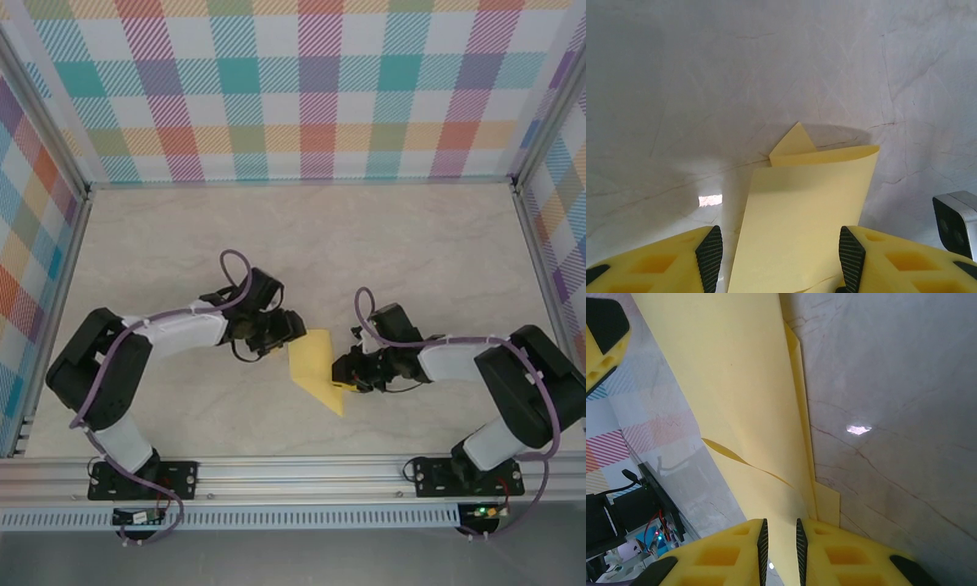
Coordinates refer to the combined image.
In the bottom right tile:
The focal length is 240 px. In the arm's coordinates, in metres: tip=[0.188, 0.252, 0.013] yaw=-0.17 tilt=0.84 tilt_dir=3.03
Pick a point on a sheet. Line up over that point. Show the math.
Sheet: at (739, 384)
Spot straight below the gripper: (793, 522)
Error right in the image ≈ -0.027 m
Error up in the image ≈ 0.051 m
Image right, in the arm's axes = (cos(yaw), sin(yaw)) = (cos(-0.17), sin(-0.17)) = (0.986, -0.169)
Image up, in the arm's axes = (-sin(yaw), cos(yaw)) = (0.169, 0.986)
Move = error right · image right + error up · image up = -0.027 · (0.986, -0.169) + 0.051 · (0.169, 0.986) = (-0.018, 0.055) m
New position = tip + move = (0.188, 0.252) + (-0.018, 0.055) = (0.170, 0.307) m
Length of the move = √((-0.018)² + 0.055²) = 0.058 m
Lined up already (within 0.02 m)? 0.058 ≥ 0.02, so no
